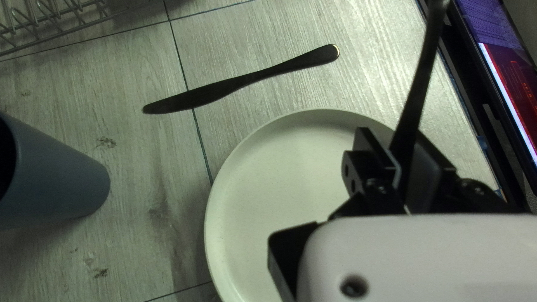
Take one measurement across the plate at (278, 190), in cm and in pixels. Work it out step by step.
Physical size ≈ 21.9 cm
Edges: (215, 286), (336, 109)
Apparent size = √((336 - 215)² + (286 - 109)²) = 214 px
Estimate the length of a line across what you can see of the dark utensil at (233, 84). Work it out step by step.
Physical size ≈ 24.0 cm
Edges: (148, 113), (339, 50)
Apparent size = √((339 - 148)² + (113 - 50)²) = 201 px
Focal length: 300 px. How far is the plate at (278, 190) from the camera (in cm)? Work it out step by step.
Distance = focal length × physical size / apparent size = 300 × 21.9 / 214 = 30.7 cm
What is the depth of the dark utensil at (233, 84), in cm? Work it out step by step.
Distance = focal length × physical size / apparent size = 300 × 24.0 / 201 = 35.8 cm
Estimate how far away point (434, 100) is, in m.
0.360
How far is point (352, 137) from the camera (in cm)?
34.5
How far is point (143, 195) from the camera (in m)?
0.328
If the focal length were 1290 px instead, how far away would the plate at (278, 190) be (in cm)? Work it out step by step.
Distance = focal length × physical size / apparent size = 1290 × 21.9 / 214 = 132.0 cm
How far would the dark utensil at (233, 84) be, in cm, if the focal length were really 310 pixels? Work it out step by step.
Distance = focal length × physical size / apparent size = 310 × 24.0 / 201 = 37.0 cm
